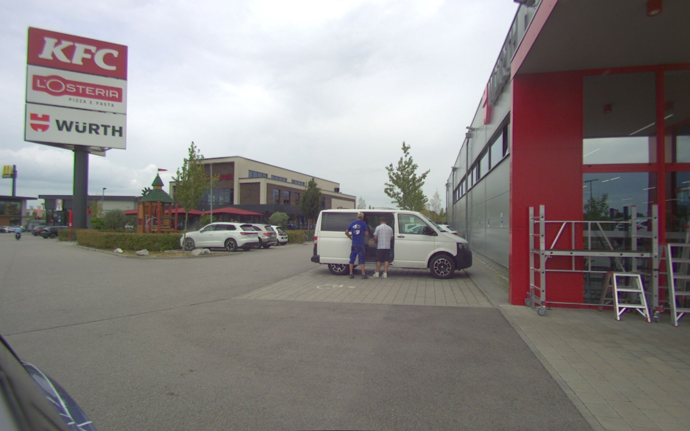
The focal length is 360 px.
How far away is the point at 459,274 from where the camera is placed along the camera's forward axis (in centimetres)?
1077

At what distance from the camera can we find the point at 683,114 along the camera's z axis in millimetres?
8437

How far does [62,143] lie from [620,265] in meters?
42.9

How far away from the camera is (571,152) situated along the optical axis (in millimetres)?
6105

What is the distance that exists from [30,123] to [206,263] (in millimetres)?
31139

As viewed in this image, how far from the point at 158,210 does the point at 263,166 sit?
20.5 metres

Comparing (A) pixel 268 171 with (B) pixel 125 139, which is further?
(A) pixel 268 171

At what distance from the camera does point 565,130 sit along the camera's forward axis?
615 cm

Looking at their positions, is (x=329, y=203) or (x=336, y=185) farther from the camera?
(x=336, y=185)

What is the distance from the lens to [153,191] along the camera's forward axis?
2562 centimetres

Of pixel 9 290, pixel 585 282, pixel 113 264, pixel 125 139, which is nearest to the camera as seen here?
pixel 585 282

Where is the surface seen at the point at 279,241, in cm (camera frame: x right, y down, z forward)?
(-466, 205, 2747)

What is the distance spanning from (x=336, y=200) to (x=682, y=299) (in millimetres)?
54071

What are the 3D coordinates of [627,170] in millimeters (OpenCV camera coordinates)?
(4696, -700, 5847)

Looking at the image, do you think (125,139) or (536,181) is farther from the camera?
(125,139)

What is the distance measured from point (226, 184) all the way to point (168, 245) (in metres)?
22.9

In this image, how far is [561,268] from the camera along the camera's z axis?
6133 millimetres

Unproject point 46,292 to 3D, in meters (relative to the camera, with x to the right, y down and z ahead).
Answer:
(-6.61, 1.73, 8.10)

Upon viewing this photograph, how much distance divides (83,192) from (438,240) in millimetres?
38882

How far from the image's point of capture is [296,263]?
14.5 m

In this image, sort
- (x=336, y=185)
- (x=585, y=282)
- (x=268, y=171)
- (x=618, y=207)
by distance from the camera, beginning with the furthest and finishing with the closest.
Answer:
(x=336, y=185) > (x=268, y=171) > (x=618, y=207) > (x=585, y=282)

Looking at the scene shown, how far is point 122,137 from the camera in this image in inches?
1441

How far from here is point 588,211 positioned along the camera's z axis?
6.17m
